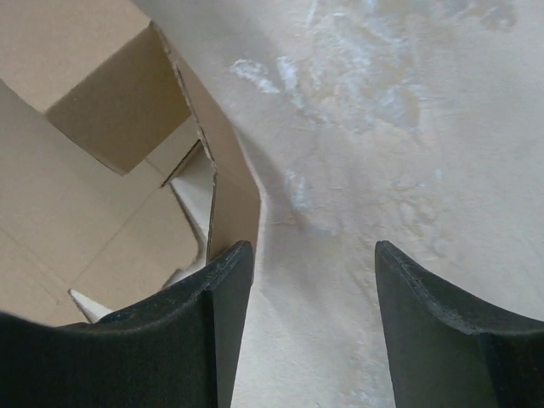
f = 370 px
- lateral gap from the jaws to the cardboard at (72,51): left 0.08 m
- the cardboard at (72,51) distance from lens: 0.12 m
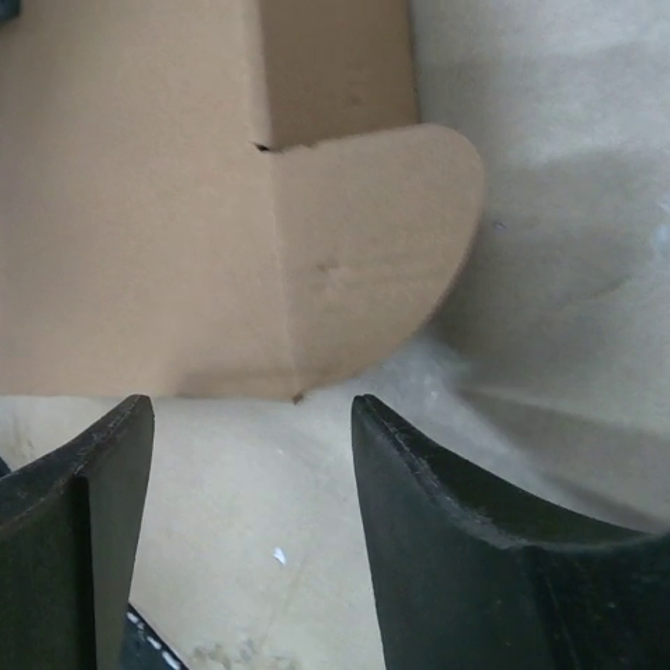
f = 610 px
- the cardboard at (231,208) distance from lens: 0.13 m
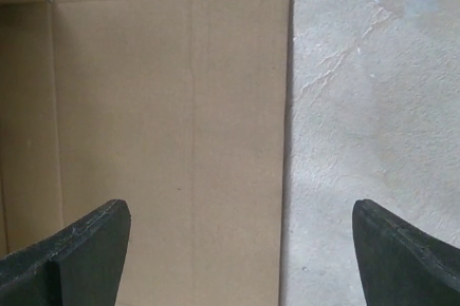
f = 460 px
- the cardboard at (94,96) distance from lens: 0.25 m
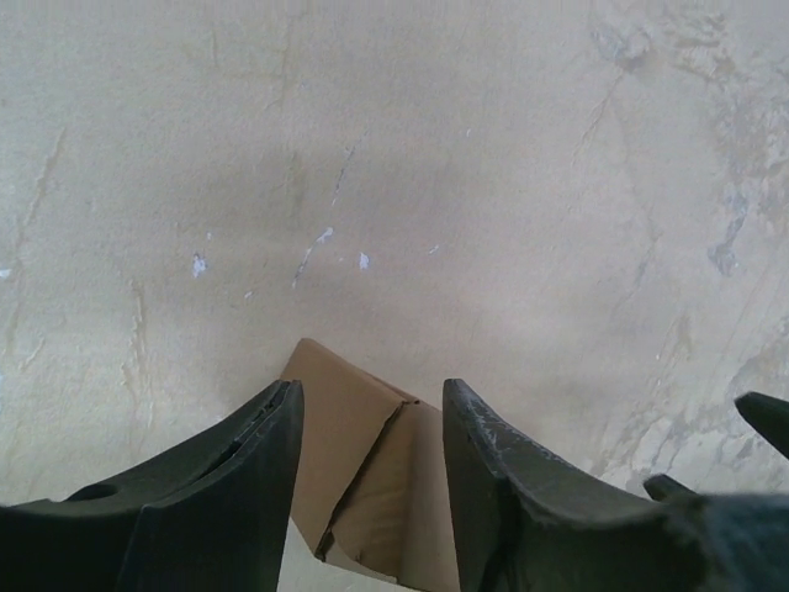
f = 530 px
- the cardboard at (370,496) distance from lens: 0.15 m
